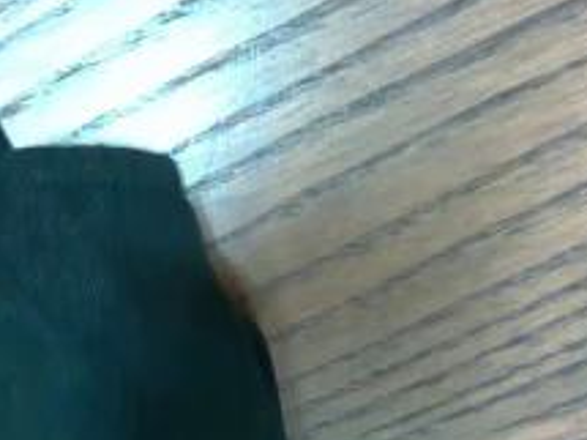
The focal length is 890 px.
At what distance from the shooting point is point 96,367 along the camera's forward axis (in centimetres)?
16.4

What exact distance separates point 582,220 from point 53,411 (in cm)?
10.4

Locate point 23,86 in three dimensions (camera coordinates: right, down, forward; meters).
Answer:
(-0.051, -0.026, 0.164)

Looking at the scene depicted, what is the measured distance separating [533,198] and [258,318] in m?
0.054

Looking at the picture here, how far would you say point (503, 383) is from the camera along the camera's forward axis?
0.174 m

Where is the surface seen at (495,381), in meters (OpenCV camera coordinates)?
(0.037, 0.030, 0.174)

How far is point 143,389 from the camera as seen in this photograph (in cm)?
16.5

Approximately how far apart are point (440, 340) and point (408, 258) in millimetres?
17

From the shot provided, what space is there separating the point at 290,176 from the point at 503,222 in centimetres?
4.0

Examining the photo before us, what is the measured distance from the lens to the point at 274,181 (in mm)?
169

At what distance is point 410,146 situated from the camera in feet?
0.561

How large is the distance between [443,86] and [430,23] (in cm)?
1.1

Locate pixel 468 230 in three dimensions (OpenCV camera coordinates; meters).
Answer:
(0.031, 0.002, 0.173)

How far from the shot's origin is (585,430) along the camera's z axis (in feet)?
0.578

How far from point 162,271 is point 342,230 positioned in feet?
0.113

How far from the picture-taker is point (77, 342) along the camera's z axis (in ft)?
0.538

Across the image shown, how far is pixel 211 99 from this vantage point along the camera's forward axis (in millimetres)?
168

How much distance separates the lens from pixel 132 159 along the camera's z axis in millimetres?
167
